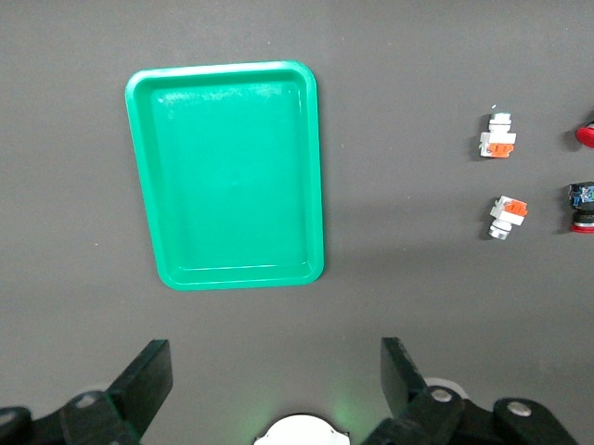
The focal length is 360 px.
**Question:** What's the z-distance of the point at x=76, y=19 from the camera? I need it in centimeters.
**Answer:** 48.9 centimetres

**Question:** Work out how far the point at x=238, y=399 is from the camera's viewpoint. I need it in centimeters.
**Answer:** 68.1 centimetres

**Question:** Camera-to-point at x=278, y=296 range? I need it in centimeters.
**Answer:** 61.4 centimetres

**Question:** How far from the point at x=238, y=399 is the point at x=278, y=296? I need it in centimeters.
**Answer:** 23.5 centimetres

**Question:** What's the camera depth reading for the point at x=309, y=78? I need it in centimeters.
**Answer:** 48.2 centimetres

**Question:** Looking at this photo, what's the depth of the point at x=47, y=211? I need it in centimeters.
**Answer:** 56.9 centimetres

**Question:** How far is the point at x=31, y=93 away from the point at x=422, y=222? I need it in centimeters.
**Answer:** 61.8 centimetres

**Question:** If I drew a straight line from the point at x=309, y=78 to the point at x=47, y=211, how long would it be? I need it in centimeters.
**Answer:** 45.9 centimetres

